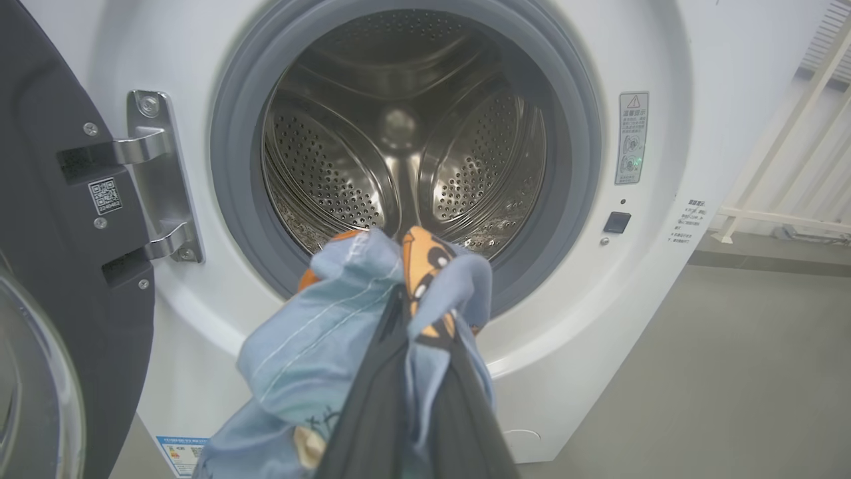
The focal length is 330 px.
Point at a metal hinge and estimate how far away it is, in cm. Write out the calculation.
Location: (146, 152)
Edge pixels: (134, 90), (169, 255)
Span in pixels = √((169 − 134)² + (255 − 90)²) = 169 px
Actual span ≈ 11.9 cm
Distance from the camera = focal length × actual span ÷ span in pixels = 330 × 11.9 ÷ 169 = 23.2 cm
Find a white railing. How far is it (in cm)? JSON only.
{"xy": [760, 211], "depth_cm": 116.4}
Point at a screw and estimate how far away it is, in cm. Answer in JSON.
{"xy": [149, 105], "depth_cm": 21.4}
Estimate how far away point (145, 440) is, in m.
0.472
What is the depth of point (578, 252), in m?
0.336
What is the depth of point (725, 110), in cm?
25.7
